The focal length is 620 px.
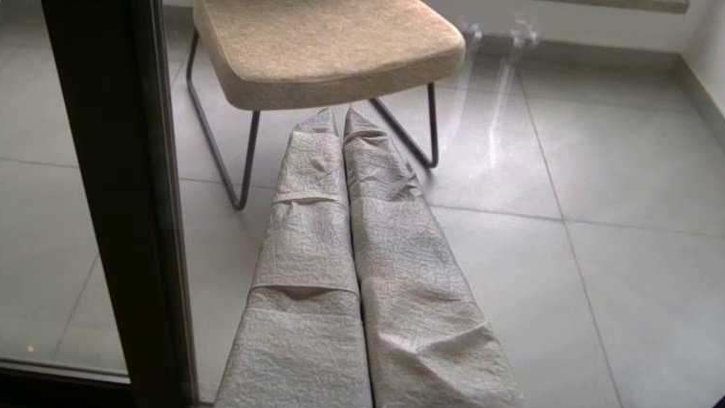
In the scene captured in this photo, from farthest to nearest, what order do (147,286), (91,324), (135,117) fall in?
(91,324) > (147,286) > (135,117)

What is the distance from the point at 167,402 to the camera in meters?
1.02

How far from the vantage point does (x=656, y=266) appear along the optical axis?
62.72 inches

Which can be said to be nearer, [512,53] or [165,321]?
[165,321]

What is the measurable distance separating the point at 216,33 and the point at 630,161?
3.992 ft

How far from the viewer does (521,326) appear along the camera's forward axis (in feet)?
4.64

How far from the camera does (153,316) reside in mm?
843

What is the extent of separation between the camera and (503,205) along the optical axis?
5.559 ft

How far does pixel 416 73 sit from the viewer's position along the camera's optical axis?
4.812 feet

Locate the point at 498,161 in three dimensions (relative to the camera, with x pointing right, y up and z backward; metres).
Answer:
(0.375, 0.115, -1.813)

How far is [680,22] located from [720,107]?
13.56 inches

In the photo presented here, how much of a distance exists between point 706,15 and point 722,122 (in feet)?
1.34

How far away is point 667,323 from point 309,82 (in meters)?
0.95

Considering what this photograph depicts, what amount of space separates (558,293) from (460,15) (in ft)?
3.50

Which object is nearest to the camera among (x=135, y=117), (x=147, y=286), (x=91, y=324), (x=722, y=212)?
(x=135, y=117)

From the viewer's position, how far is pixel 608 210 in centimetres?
171.4

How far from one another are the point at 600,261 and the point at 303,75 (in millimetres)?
846

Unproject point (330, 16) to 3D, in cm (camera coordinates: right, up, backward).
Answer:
(-8.1, 46.9, -156.6)

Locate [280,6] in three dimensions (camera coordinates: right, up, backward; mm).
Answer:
(-213, 508, -1588)

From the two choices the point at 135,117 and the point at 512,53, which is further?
the point at 512,53

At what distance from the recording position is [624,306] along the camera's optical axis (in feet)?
4.94

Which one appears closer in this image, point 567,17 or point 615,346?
point 615,346

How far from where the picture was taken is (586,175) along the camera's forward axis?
1.81 meters
